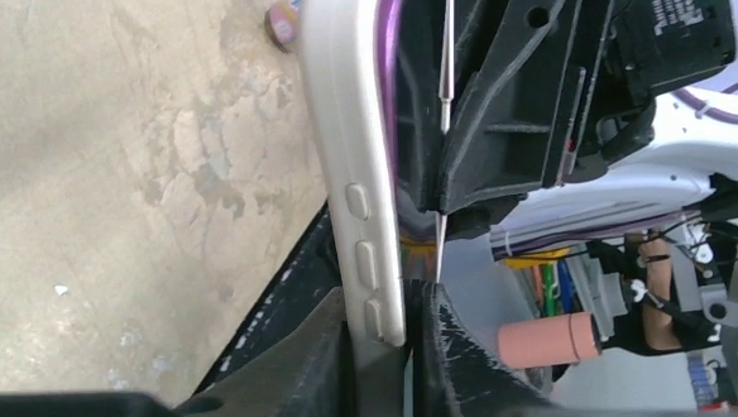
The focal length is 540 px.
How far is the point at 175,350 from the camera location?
0.327m

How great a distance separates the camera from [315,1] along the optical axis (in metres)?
0.081

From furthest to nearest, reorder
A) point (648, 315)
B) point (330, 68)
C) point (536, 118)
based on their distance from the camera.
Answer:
point (648, 315)
point (536, 118)
point (330, 68)

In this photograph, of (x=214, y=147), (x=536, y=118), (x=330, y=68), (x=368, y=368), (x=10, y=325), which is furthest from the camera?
(x=214, y=147)

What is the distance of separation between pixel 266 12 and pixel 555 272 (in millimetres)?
772

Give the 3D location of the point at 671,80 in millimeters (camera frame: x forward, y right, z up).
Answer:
(263, 155, 66)

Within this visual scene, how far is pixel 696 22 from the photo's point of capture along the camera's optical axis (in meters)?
0.242

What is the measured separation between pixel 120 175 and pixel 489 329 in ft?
1.848

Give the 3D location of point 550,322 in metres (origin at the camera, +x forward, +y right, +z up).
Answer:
(0.750, 0.257, -0.162)

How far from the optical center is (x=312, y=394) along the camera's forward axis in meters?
0.078

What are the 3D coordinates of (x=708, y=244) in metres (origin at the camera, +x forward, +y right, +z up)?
(0.787, 0.521, -0.056)

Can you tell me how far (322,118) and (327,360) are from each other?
0.040 m

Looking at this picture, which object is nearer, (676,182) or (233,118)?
(233,118)

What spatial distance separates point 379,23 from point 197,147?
31.7cm

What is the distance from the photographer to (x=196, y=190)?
1.208ft

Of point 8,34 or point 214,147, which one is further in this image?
point 214,147

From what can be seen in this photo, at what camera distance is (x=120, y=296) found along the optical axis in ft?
1.003

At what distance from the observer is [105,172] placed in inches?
12.39

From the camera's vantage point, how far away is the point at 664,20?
0.813 ft

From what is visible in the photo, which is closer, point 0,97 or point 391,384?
point 391,384

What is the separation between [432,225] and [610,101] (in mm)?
198

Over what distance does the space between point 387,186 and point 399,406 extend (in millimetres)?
50

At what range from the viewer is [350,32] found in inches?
3.08
